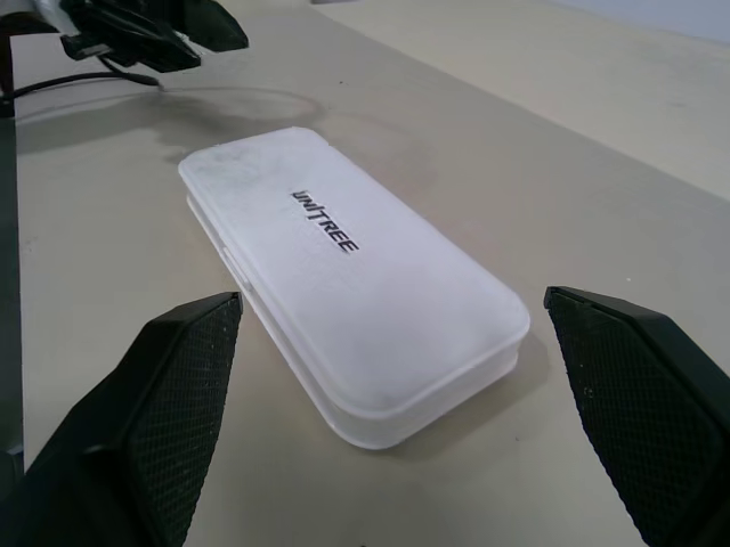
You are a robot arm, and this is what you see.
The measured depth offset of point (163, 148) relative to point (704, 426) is 11.0 inches.
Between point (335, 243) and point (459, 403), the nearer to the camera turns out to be point (459, 403).
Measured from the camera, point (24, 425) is 7.1 inches away.
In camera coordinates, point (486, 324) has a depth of 6.4 inches.
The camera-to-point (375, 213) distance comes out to 8.6 inches.
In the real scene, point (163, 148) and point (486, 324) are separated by 11.2 inches, point to point.
